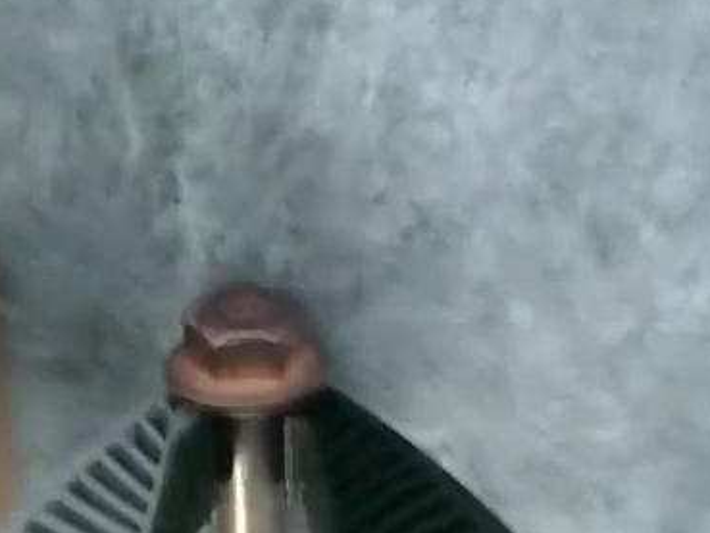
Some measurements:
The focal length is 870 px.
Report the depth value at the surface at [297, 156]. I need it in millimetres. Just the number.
105
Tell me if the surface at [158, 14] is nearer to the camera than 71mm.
no
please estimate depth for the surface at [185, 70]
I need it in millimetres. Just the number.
103
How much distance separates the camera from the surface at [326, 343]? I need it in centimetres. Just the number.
11.5
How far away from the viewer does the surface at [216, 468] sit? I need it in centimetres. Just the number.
11.5
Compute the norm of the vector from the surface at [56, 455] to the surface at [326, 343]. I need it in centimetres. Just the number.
4.4
